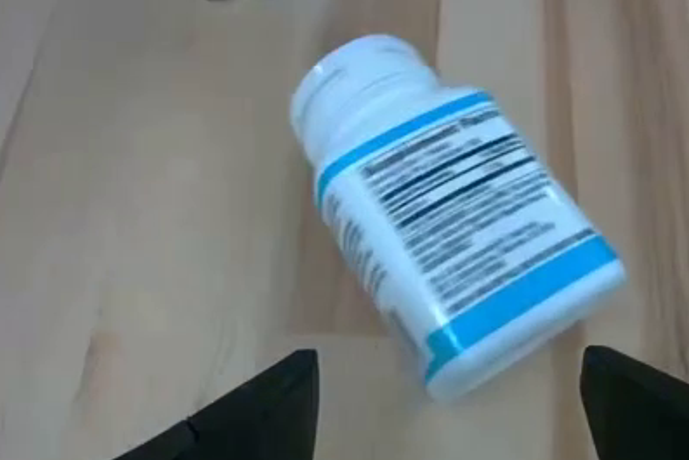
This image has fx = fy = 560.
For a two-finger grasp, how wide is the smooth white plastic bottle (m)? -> Looks like 0.047 m.
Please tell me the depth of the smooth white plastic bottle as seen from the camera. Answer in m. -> I'd estimate 0.117 m.
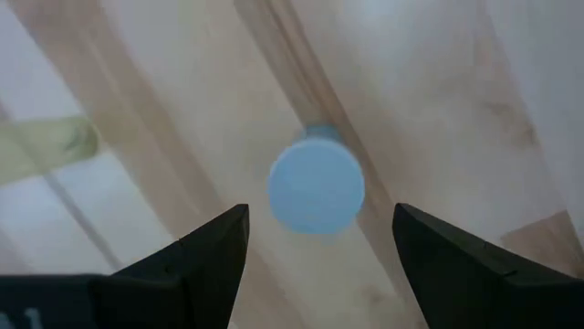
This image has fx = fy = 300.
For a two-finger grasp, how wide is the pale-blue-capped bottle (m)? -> Looks like 0.026 m.
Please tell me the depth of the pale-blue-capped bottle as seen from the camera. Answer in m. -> I'd estimate 0.075 m.
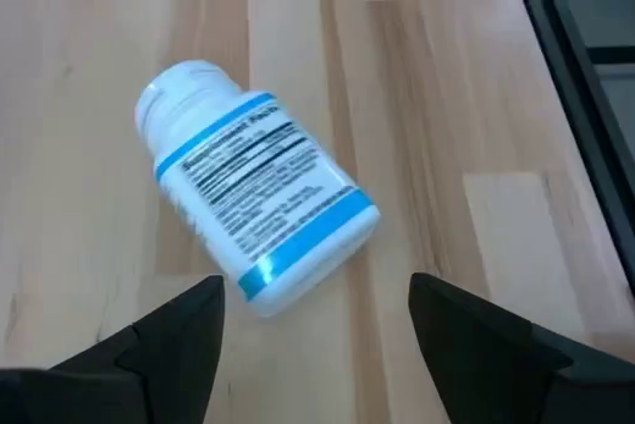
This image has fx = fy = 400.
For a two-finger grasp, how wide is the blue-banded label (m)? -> Looks like 0.046 m.
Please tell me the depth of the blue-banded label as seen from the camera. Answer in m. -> I'd estimate 0.113 m.
